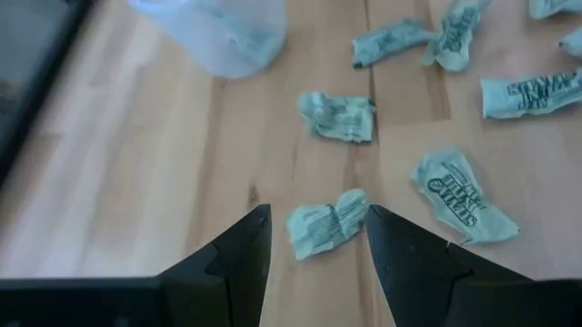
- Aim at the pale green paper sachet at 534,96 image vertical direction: up
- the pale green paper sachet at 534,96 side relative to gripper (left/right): right
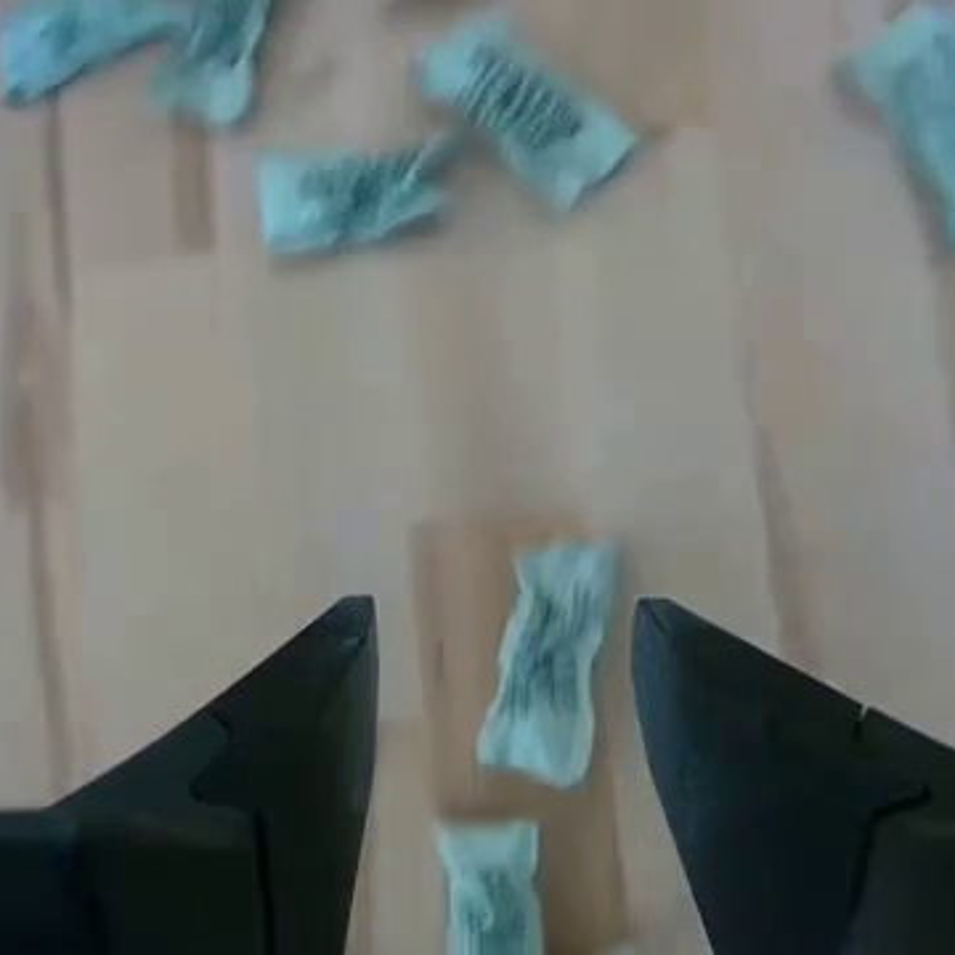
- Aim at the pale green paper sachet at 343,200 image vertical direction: up
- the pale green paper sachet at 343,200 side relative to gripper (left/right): left
